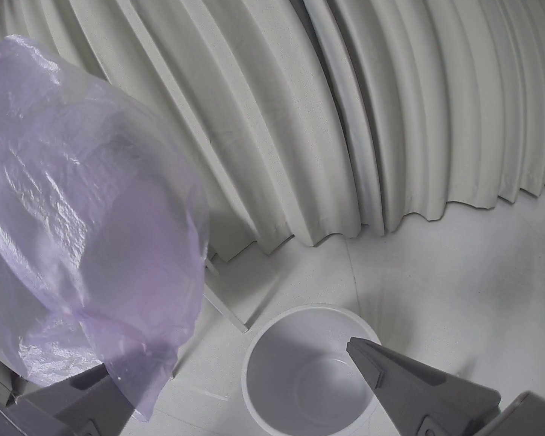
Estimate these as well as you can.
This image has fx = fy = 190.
- What's the z-distance of the spot at (280, 214) from the camera (cm)? Just the number.
= 84.2
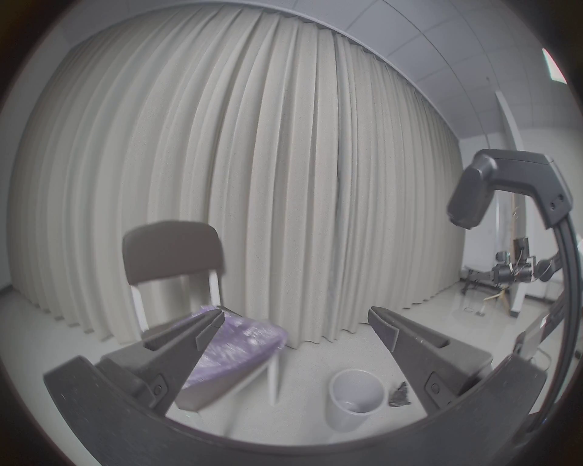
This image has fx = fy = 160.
- What's the z-distance of the spot at (361, 277) from the camera (cm)? Just the number.
= 106.3
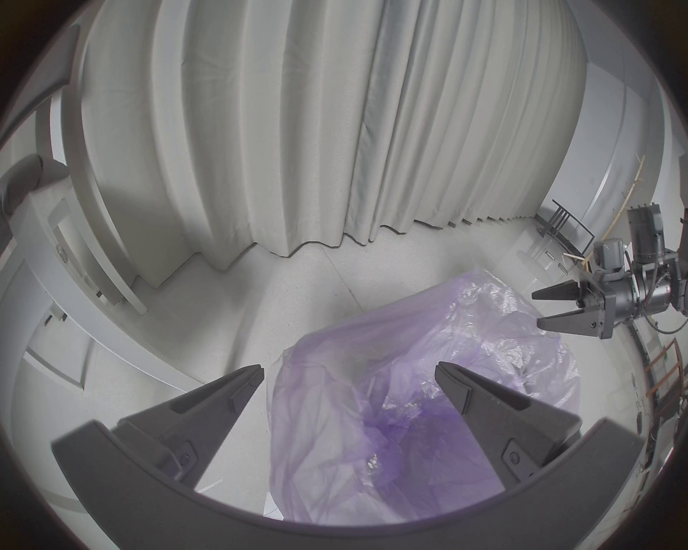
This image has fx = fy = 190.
- What's the z-distance of the spot at (444, 260) from the camera (cm)? Just the number.
= 72.5
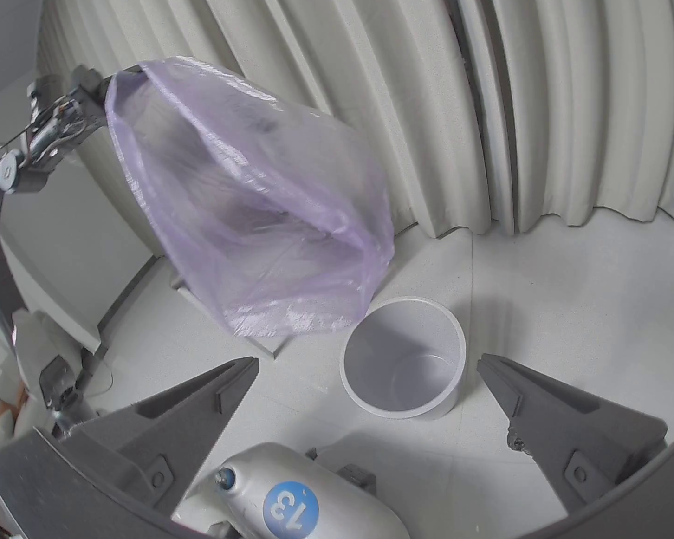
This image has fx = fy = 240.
- What's the z-distance of the spot at (422, 357) from the camera (cm)? Just the number.
= 58.9
